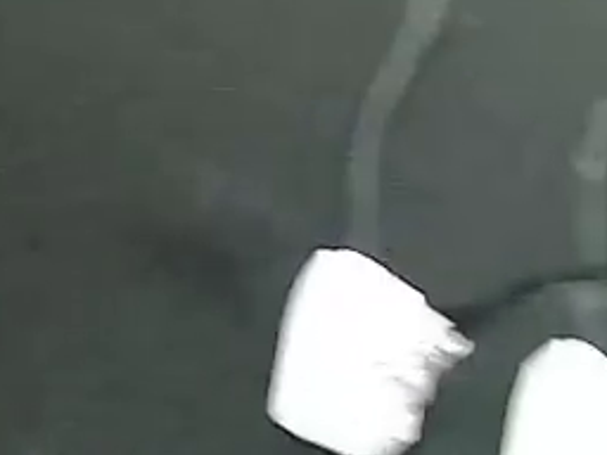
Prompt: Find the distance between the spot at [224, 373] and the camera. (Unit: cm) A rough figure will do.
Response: Roughly 27 cm.

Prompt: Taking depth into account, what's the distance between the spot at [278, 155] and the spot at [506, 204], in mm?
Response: approx 73 mm

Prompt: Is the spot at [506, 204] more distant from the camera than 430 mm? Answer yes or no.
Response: No.

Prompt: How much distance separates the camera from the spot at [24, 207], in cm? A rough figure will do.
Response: The spot at [24, 207] sits about 27 cm away.

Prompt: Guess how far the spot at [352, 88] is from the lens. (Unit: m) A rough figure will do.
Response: I'd estimate 0.34 m.

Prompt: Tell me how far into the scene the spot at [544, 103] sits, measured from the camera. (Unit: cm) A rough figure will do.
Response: 37 cm, roughly.

